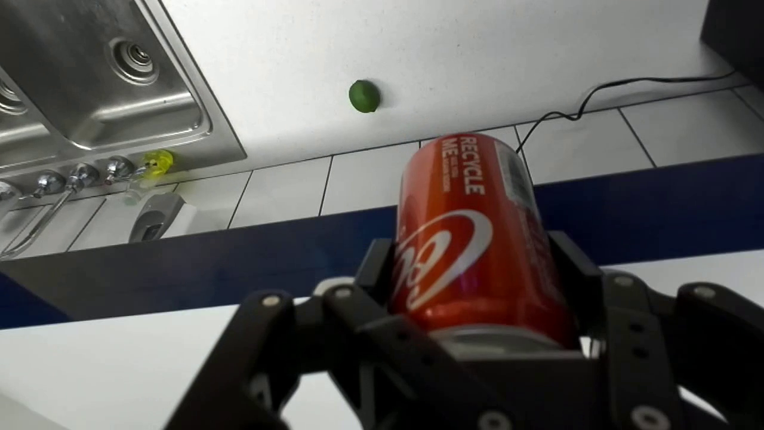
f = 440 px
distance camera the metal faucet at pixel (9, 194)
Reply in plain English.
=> 110.1 cm, roughly.
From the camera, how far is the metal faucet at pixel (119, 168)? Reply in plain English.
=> Around 103.3 cm.
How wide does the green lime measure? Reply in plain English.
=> Looks like 6.1 cm.
